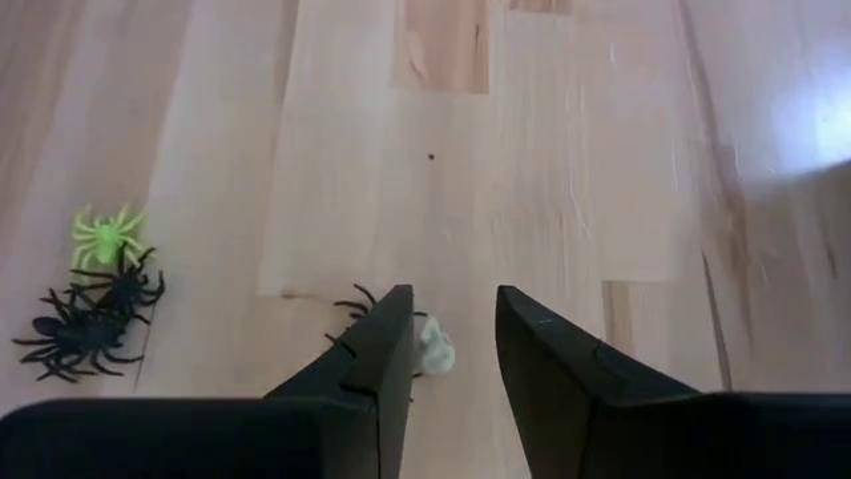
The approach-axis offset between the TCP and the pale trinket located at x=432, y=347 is 4 cm.
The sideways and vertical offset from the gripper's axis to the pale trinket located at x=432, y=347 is 1 cm left and 4 cm down.
